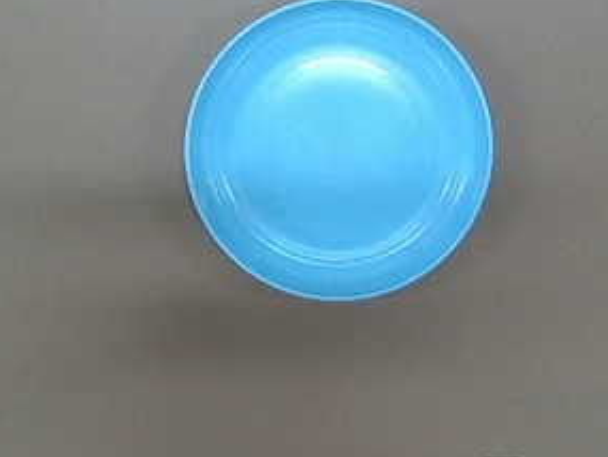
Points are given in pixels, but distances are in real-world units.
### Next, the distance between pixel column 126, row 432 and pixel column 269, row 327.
around 128 mm

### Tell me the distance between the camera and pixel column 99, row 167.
around 553 mm

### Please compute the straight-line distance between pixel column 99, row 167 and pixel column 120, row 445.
around 201 mm

